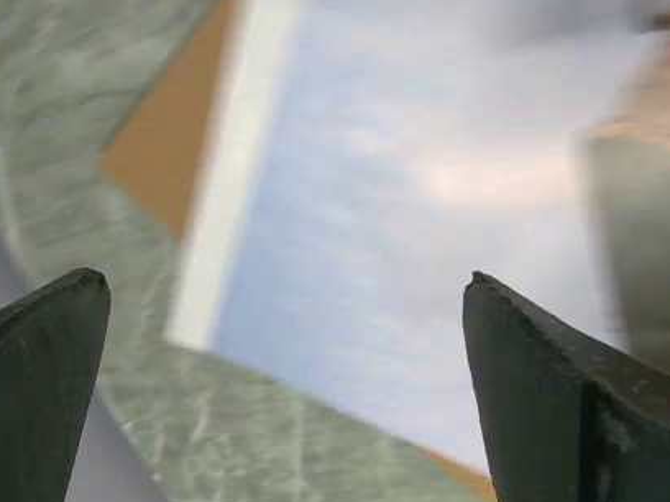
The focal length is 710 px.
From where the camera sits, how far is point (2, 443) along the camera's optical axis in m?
0.10

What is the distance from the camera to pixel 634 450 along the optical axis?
0.243 feet

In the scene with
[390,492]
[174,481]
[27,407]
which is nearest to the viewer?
[27,407]

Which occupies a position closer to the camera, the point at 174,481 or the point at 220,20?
the point at 220,20

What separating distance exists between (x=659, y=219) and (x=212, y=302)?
0.538 ft

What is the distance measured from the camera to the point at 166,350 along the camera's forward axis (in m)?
0.31

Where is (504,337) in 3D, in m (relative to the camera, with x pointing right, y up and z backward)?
(0.028, -0.014, -0.119)

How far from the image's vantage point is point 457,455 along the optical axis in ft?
0.95

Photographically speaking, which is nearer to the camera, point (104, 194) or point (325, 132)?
point (325, 132)

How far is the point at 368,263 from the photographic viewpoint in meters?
0.25

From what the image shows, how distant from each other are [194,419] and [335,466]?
0.07 meters

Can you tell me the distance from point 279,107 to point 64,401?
12.5 cm

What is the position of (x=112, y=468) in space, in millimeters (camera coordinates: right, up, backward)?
(-113, -110, -362)

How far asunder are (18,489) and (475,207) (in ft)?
0.51

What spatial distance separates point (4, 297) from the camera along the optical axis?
0.31 m

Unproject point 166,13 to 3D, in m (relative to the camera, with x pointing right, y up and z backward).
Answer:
(-0.053, 0.075, -0.217)

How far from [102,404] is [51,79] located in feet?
0.55

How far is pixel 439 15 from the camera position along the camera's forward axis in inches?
7.57

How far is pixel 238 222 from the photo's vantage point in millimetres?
256

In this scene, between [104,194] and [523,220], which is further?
[104,194]

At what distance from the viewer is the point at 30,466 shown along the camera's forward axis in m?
0.11

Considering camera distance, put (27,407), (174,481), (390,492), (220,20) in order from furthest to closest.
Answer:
(174,481), (390,492), (220,20), (27,407)

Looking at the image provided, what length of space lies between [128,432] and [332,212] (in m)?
0.18
